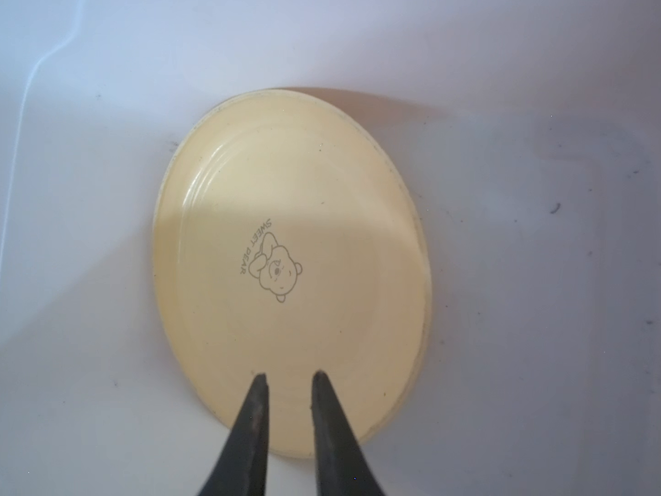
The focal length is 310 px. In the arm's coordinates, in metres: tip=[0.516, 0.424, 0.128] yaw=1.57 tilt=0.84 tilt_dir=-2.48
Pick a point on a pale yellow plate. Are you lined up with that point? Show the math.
Pale yellow plate: pixel (288, 270)
Where the gripper would land, going straight down: (372, 340)
Gap right in the image ~ -0.052 m
Gap up in the image ~ 0.034 m
Image right, in the arm's axes = (cos(yaw), sin(yaw)) = (cos(1.57), sin(1.57)) = (0.001, 1.000)
Image up, in the arm's axes = (-sin(yaw), cos(yaw)) = (-1.000, 0.001)
Move = gap right * image right + gap up * image up = -0.052 * (0.001, 1.000) + 0.034 * (-1.000, 0.001) = (-0.034, -0.052) m
Goal = tip + move = (0.516, 0.424) + (-0.034, -0.052) = (0.482, 0.372) m
Length of the move = sqrt((-0.034)**2 + (-0.052)**2) = 0.062 m
Lined up (within 0.02 m)? 0.062 >= 0.02, so no
